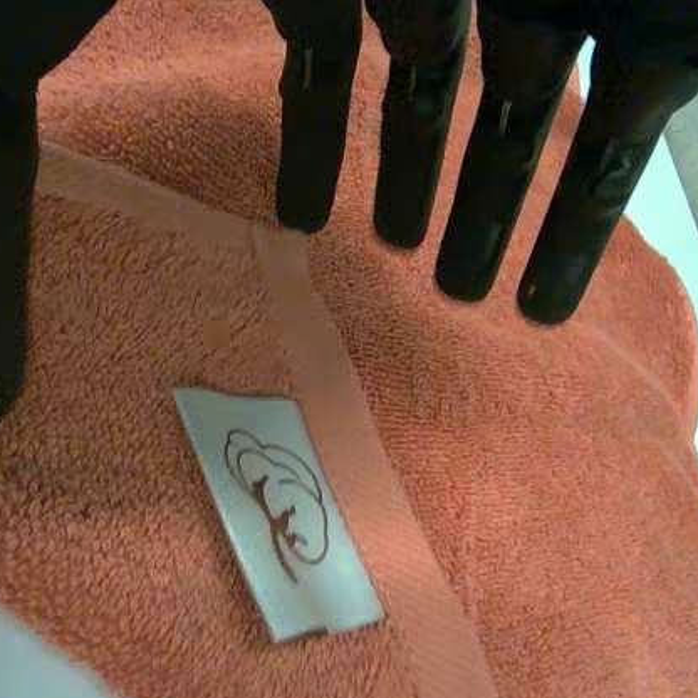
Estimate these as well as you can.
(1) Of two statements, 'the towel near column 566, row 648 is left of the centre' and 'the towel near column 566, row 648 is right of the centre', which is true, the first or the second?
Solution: the second
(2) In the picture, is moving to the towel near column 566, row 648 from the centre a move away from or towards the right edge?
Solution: towards
